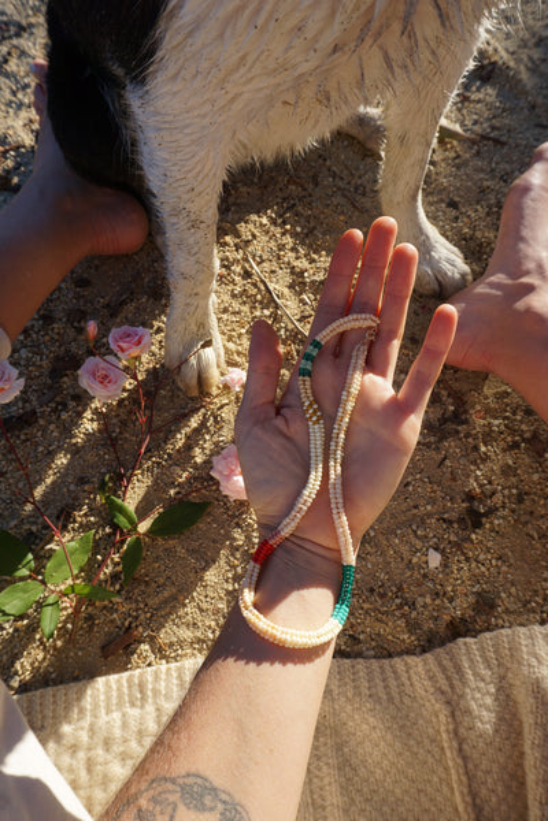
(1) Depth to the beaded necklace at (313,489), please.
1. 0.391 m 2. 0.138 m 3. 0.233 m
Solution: 1
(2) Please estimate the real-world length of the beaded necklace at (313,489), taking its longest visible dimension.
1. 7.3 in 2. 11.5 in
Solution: 1
